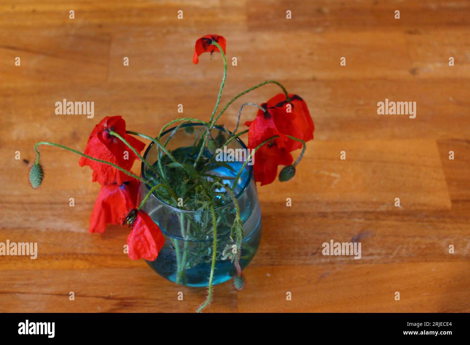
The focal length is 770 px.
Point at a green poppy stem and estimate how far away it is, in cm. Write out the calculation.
Location: (86, 156)
Edges: (34, 145), (150, 182)
Size in the image = sqrt((150 - 34)**2 + (182 - 145)**2) = 122 px
True size ~ 8.2 cm
Distance = focal length * true size / size in the image = 770 * 8.2 / 122 = 51.8 cm
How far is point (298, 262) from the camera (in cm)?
65.2
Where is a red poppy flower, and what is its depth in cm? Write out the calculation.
Location: (110, 151)
Edges: (107, 183), (114, 116)
Size in the image = sqrt((114 - 107)**2 + (183 - 116)**2) = 67 px
True size ~ 4.7 cm
Distance = focal length * true size / size in the image = 770 * 4.7 / 67 = 54.0 cm
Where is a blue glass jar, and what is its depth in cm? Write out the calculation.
Location: (198, 225)
Edges: (200, 285), (201, 126)
Size in the image = sqrt((201 - 200)**2 + (285 - 126)**2) = 159 px
True size ~ 12.0 cm
Distance = focal length * true size / size in the image = 770 * 12.0 / 159 = 58.1 cm
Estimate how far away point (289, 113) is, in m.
0.54
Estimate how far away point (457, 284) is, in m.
0.64
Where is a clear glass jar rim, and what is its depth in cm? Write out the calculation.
Location: (199, 212)
Edges: (140, 165), (252, 176)
Size in the image = sqrt((252 - 140)**2 + (176 - 165)**2) = 113 px
True size ~ 8.1 cm
Distance = focal length * true size / size in the image = 770 * 8.1 / 113 = 55.2 cm
